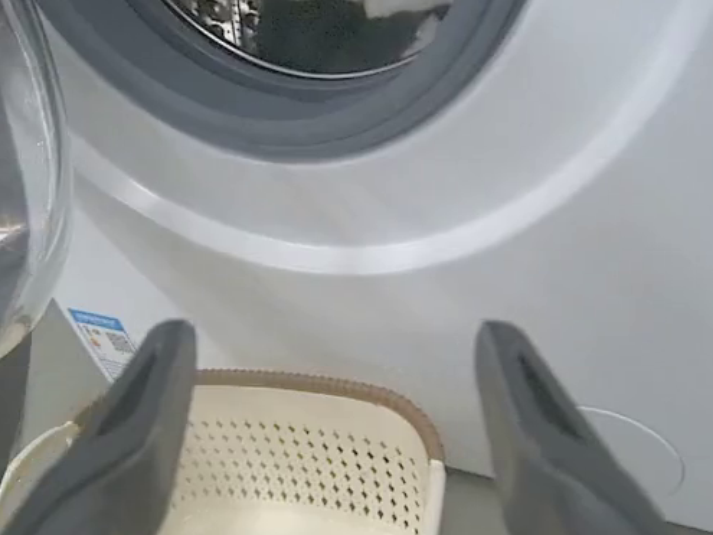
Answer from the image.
A string stretched from the spot at pixel column 621, row 108 to the spot at pixel column 702, row 232 would measure 7.3 centimetres.
Looking through the camera, the spot at pixel column 702, row 232 is about 35.3 centimetres away.
Of the spot at pixel column 379, row 13 and the spot at pixel column 578, row 35, the one with the larger depth is the spot at pixel column 379, row 13.
The spot at pixel column 506, row 143 appears at a camera distance of 38.6 centimetres.
The range from the camera to the spot at pixel column 460, row 94 is 38.4 centimetres.
The distance from the camera to the spot at pixel column 251, row 90 is 49.4 centimetres.
Going straight from the spot at pixel column 506, row 143 to the spot at pixel column 379, row 13 covers 20.3 centimetres.
